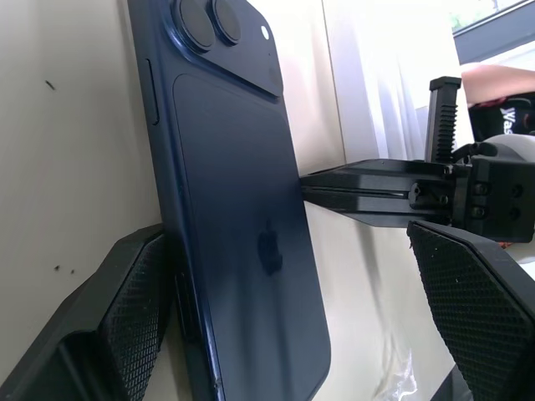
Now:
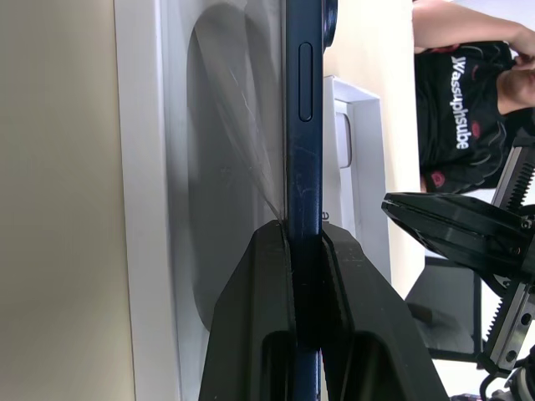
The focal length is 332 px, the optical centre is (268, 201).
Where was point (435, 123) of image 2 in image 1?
hidden
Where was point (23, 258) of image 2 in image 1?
[323, 154]
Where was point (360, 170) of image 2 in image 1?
hidden
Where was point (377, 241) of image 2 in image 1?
hidden
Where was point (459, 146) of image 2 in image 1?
hidden
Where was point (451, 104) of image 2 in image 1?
hidden
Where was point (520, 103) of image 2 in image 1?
out of view
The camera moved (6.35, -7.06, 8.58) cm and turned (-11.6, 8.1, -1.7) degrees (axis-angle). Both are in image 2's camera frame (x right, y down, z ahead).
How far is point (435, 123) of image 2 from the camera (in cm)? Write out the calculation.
Same point in image 1: hidden, so can't triangulate
Depth by eye ≈ 98.8 cm
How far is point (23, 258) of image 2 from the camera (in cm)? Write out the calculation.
Same point in image 1: (323, 154)
Lens distortion: small
With the camera's turn undone = (323, 154) rotated by (11.6, -8.1, 1.7) degrees = (279, 85)
Disparity in x = 279 − 23 = 256 px
Pixels from centre = 279 − 268 = 11 px
Depth = (focal length × move right − pixels from centre × move ahead) / disparity = (332 × 6.35 − 11 × 8.58) / 256 = (2108.2 − 94.38) / 256 = 2013.82 / 256 = 7.9 cm
